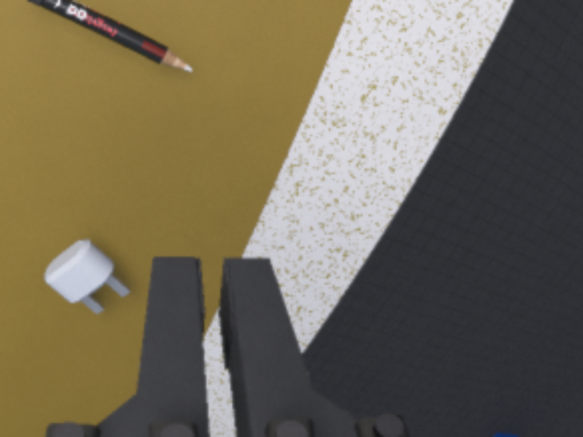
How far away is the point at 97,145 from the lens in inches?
10.85

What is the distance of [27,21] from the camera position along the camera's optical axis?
0.762 feet

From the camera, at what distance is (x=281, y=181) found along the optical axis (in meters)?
0.312

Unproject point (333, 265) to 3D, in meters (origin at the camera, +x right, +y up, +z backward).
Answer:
(0.027, -0.030, -0.353)

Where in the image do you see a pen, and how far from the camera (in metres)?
(103, 27), 0.235 metres

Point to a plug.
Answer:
[83, 275]

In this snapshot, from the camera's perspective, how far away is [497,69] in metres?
1.046

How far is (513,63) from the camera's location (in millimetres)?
1046

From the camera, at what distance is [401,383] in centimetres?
150.6

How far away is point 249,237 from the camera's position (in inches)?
12.87

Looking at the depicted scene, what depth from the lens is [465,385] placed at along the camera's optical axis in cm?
158.3
